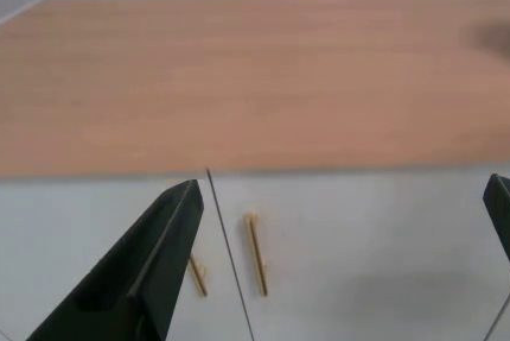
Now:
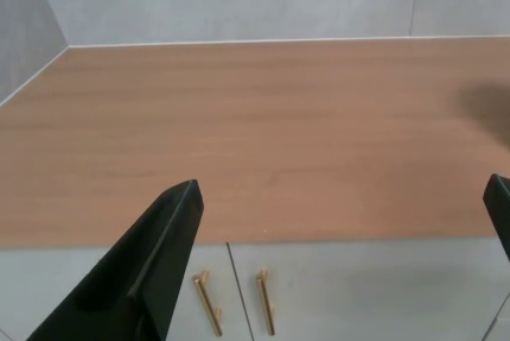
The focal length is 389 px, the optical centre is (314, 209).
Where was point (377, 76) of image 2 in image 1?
[383, 16]
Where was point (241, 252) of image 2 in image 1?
[225, 186]
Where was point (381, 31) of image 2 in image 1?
out of view
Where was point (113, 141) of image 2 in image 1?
[83, 75]
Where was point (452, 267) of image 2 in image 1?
[473, 209]
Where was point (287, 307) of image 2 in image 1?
[282, 262]
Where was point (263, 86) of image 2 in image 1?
[256, 25]
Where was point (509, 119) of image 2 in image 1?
out of view
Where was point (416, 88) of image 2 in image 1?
[427, 25]
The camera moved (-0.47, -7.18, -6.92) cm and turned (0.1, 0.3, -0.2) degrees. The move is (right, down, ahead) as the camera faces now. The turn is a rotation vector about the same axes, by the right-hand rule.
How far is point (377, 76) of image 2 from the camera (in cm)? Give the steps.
In image 1: (383, 16)
Lens distortion: small
Corrected for the turn = (383, 16) rotated by (-0.1, -0.3, 0.2) degrees = (382, 17)
Disparity in y = 17 − 76 = -59 px
Pixels from centre = 17 − 209 = -192 px
Depth = (focal length × move down − pixels from centre × move ahead) ÷ disparity = (389 × (-7.18) − (-192) × (-6.92)) ÷ (-59) = (-2793.02 − 1328.64) ÷ (-59) = -4121.66 ÷ (-59) = 69.9 cm
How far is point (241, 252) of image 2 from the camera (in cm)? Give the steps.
In image 1: (225, 186)
Lens distortion: small
Corrected for the turn = (225, 186) rotated by (-0.1, -0.3, 0.2) degrees = (223, 186)
Disparity in y = 186 − 252 = -66 px
Pixels from centre = 186 − 209 = -23 px
Depth = (focal length × move down − pixels from centre × move ahead) ÷ disparity = (389 × (-7.18) − (-23) × (-6.92)) ÷ (-66) = (-2793.02 − 159.16) ÷ (-66) = -2952.18 ÷ (-66) = 44.7 cm
